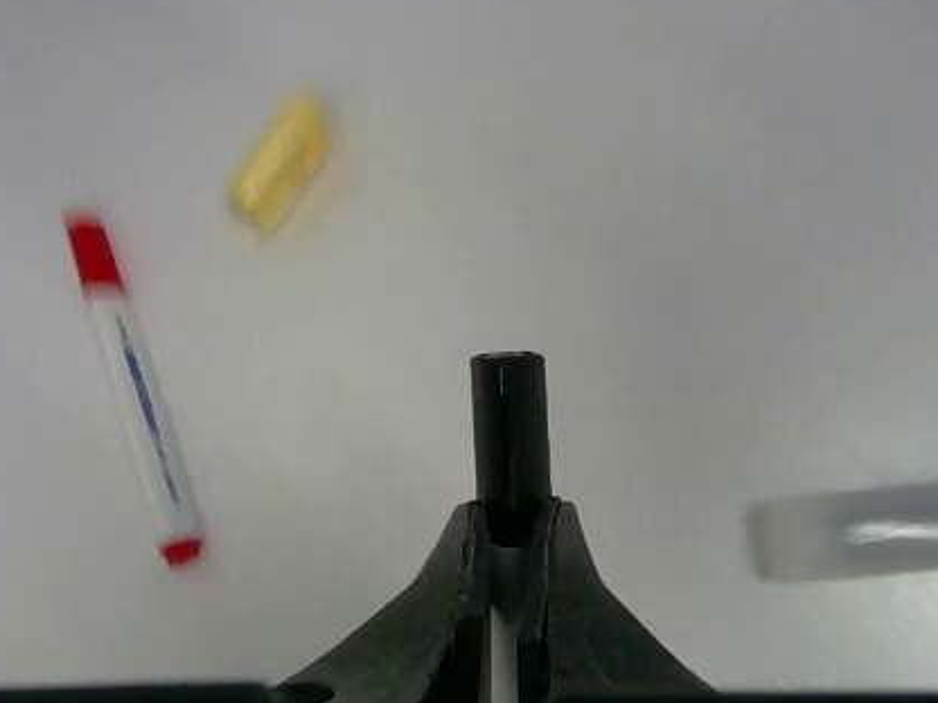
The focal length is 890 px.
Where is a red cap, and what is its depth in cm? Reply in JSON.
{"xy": [89, 239], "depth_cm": 29.0}
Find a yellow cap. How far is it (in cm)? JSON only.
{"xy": [294, 143], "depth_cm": 27.6}
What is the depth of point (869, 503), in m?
0.242
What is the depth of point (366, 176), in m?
0.286
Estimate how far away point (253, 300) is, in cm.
28.2
